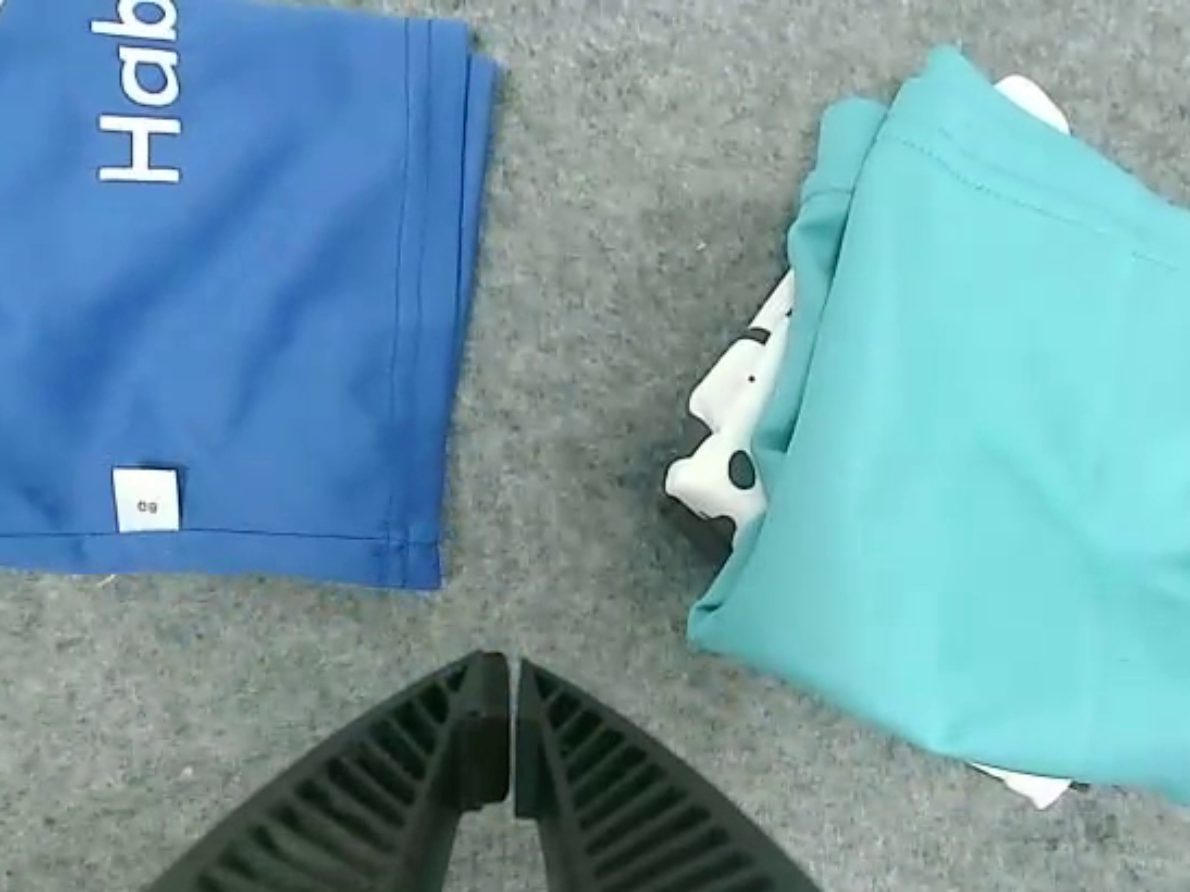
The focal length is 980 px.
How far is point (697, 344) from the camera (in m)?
0.292
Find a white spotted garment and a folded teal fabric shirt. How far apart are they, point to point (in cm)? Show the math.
White spotted garment: pixel (738, 425), depth ≈ 25.4 cm
Folded teal fabric shirt: pixel (1014, 434), depth ≈ 25.2 cm
Difference across the image ≈ 7.0 cm
Depth difference = 25.4 − 25.2 = 0.2 cm
Total distance = √(difference across the image² + depth difference²) = √(7.0² + 0.2²) = 7.0 cm
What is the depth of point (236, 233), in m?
0.250
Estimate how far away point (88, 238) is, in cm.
24.2
